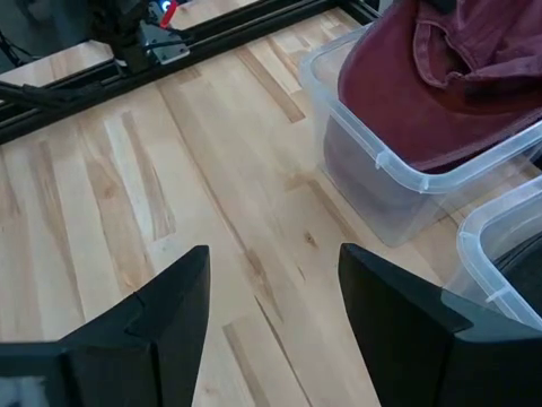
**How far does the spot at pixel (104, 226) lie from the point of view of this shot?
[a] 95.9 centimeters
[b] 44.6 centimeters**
[b]

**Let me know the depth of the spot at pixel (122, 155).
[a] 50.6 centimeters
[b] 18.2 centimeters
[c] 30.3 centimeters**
[a]

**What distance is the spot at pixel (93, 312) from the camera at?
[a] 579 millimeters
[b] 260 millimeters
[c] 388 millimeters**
[c]

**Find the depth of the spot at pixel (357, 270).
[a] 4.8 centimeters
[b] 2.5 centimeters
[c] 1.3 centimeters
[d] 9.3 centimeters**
[d]

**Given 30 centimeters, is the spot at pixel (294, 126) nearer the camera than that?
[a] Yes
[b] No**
[b]

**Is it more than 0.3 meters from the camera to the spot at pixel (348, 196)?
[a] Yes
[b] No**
[a]

